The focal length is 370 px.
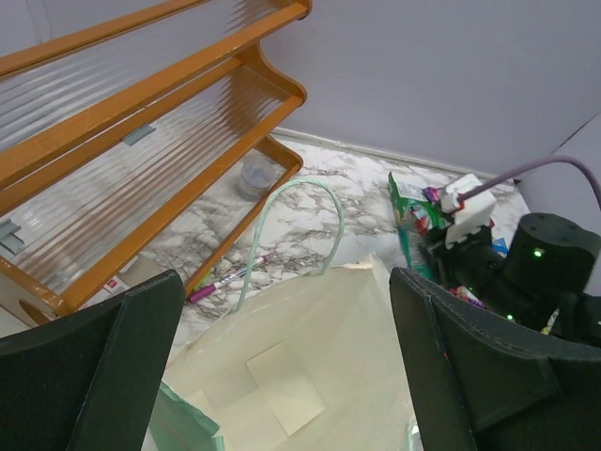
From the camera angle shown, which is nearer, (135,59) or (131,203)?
(135,59)

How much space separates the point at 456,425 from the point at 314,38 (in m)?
0.688

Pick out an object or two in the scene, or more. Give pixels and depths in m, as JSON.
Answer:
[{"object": "pink pen", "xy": [230, 279], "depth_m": 0.567}]

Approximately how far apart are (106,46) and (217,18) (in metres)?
0.192

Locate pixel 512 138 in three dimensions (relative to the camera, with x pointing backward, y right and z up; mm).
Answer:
(-898, 513, 226)

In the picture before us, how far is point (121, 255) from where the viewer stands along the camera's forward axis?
0.377 meters

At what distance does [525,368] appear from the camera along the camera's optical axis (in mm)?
62

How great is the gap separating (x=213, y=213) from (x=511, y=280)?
0.454 metres

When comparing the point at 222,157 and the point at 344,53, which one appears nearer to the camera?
the point at 222,157

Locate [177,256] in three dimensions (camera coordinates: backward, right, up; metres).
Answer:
(-0.564, -0.195, -0.039)

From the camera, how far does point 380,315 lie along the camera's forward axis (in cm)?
34.2

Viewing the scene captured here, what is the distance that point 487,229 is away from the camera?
1.456 feet

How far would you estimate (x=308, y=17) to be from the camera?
2.045 ft

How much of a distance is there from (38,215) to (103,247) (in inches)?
4.28

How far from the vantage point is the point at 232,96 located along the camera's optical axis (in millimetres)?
665

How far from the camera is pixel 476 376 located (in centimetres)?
8.0

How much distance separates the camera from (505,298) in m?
0.384

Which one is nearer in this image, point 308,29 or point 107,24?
point 107,24
